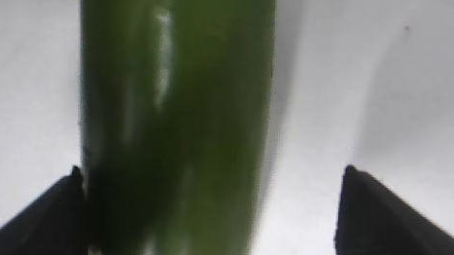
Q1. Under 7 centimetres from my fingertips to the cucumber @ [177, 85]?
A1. yes

